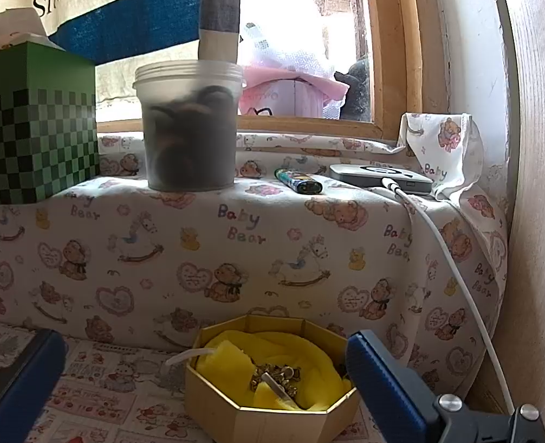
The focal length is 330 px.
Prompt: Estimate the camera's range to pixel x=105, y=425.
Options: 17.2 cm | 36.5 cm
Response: 17.2 cm

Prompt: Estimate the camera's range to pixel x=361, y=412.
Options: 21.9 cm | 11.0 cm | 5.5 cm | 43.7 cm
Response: 21.9 cm

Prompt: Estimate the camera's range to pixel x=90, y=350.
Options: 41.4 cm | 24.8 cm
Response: 24.8 cm

